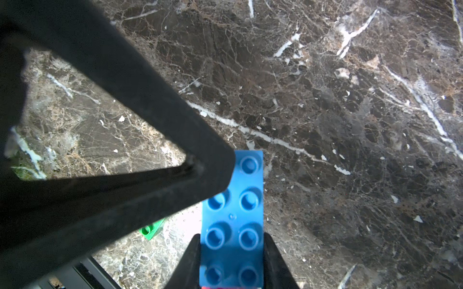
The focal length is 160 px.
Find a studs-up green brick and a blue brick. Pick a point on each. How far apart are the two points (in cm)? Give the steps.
Studs-up green brick: at (150, 233), depth ~ 16.0 cm
Blue brick: at (232, 230), depth ~ 7.9 cm
Difference in the image plane ~ 8.9 cm
Depth difference = 16.0 - 7.9 = 8.1 cm
Total distance = sqrt(difference in the image plane**2 + depth difference**2) = sqrt(8.9**2 + 8.1**2) = 12.0 cm
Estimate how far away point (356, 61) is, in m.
0.19
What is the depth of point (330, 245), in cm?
16.9
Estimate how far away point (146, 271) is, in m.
0.18
